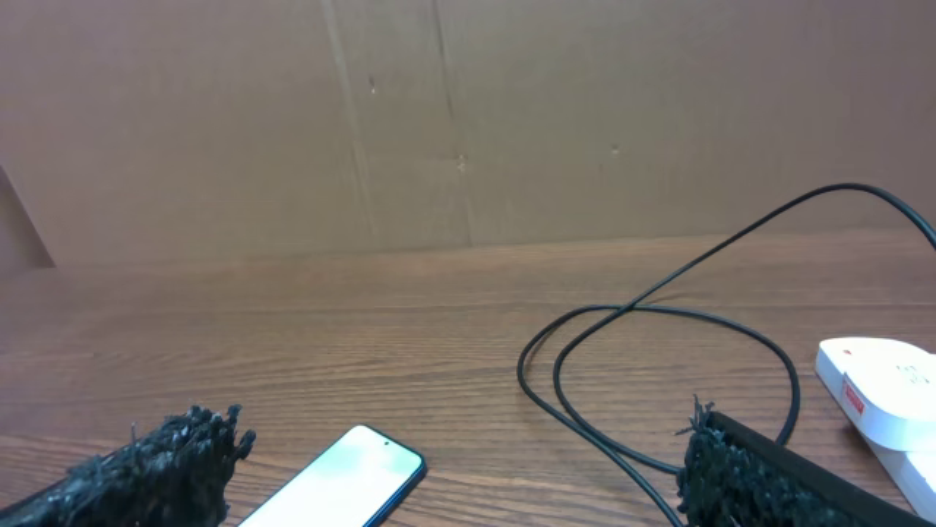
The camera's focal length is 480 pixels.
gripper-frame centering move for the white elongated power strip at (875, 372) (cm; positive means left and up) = -25.3, -11.1
